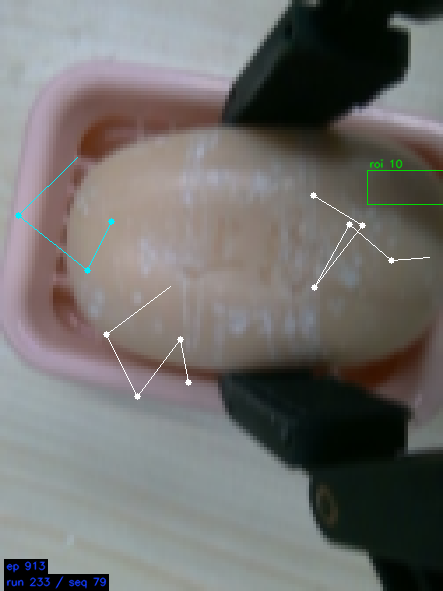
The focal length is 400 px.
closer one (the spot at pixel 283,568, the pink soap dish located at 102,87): the pink soap dish located at 102,87
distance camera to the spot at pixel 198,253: 76 mm
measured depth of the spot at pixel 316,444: 66 mm
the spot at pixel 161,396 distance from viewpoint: 109 mm
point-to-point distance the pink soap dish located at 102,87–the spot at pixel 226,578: 161 mm
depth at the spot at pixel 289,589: 139 mm
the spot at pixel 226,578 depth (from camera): 140 mm
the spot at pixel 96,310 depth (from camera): 85 mm
